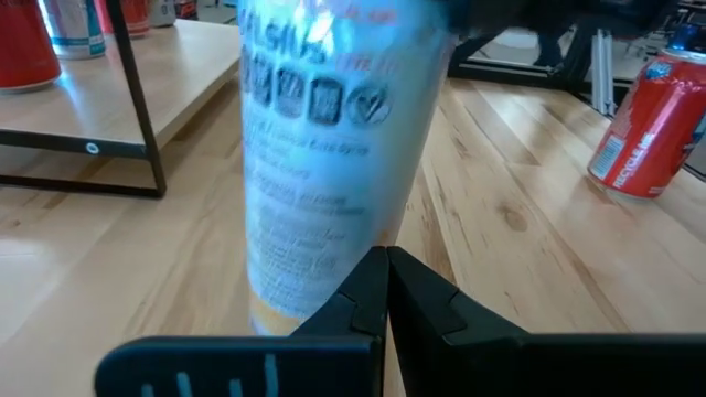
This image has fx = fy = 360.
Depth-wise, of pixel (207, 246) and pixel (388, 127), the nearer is pixel (388, 127).
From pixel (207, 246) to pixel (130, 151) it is 0.08m.
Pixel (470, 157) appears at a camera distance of 0.37m.
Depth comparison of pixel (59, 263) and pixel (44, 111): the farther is pixel (44, 111).
